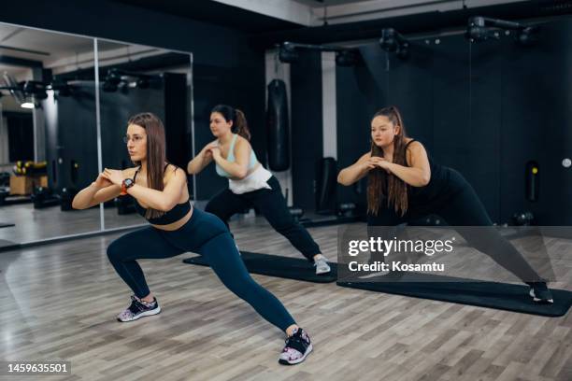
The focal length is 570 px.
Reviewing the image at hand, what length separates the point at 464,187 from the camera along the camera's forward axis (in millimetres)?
2916

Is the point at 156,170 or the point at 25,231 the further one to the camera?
the point at 25,231

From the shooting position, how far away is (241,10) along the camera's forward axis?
5930 millimetres

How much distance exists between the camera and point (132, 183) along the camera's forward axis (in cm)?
216

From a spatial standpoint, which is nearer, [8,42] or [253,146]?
[8,42]

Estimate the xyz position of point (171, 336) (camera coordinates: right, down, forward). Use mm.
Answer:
(-495, 632, 2482)

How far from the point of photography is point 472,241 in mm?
2795

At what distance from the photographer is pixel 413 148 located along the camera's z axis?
289 centimetres

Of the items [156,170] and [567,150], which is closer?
[156,170]

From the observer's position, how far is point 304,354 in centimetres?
218

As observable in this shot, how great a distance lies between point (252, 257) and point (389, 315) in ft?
5.32

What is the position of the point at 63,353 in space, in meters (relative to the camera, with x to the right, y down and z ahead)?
(-0.89, 0.65, 2.30)

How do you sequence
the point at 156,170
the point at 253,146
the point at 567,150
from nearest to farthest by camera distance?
the point at 156,170 → the point at 567,150 → the point at 253,146

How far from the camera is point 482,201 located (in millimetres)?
5262

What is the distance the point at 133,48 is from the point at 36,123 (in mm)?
1228

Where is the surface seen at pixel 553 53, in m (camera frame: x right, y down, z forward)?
(2.24, -1.15, 4.80)

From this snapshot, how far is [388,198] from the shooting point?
3.01m

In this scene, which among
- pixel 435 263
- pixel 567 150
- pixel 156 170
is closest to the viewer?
pixel 156 170

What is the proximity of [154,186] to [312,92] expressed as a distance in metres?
5.14

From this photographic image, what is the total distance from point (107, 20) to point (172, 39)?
814mm

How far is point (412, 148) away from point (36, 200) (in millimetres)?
3625

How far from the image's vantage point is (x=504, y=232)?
16.8ft

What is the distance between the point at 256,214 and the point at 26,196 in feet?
8.88
